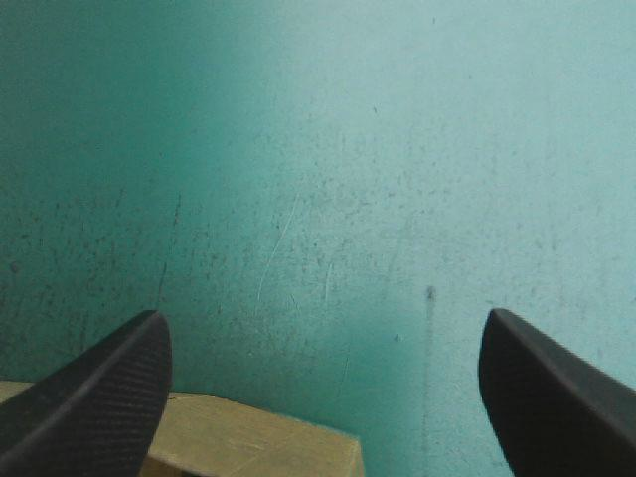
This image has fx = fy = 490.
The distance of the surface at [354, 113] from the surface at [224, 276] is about 15.8 cm.
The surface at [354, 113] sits 37.9 cm from the camera.
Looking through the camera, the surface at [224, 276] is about 35.9 cm away.
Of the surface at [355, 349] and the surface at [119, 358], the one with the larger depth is the surface at [355, 349].
